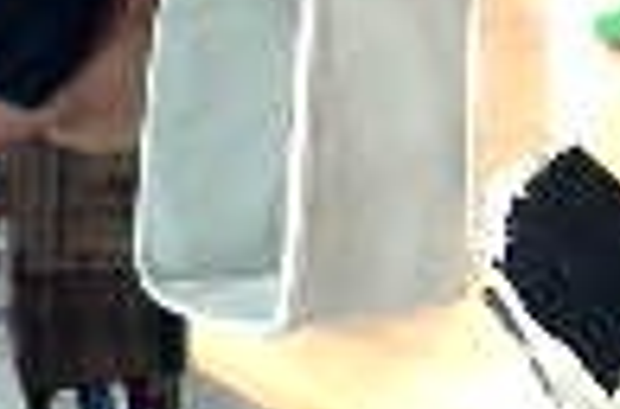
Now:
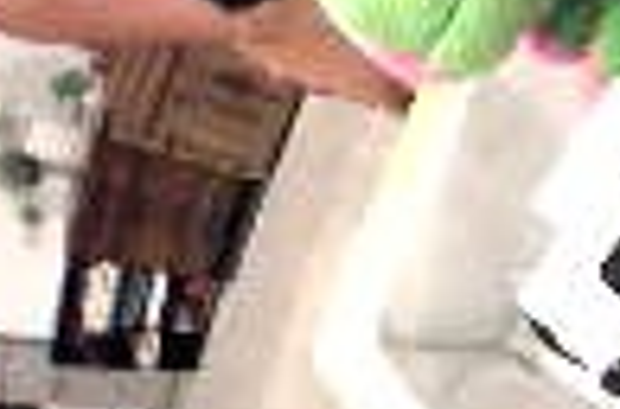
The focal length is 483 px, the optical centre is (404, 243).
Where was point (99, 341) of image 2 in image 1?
out of view
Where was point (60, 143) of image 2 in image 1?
out of view
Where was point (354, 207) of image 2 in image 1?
hidden
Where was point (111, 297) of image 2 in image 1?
out of view
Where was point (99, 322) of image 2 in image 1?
out of view
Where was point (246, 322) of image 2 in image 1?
[207, 401]
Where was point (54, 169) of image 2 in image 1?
out of view
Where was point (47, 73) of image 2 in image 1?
out of view
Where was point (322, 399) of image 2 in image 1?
out of view
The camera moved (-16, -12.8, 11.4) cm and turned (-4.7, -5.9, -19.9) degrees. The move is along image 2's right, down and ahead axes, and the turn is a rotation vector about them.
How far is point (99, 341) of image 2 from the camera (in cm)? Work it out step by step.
Same point in image 1: out of view, so can't triangulate
Depth ≈ 229.3 cm
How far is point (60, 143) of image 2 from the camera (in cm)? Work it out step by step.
Same point in image 1: out of view, so can't triangulate
Depth ≈ 202.7 cm
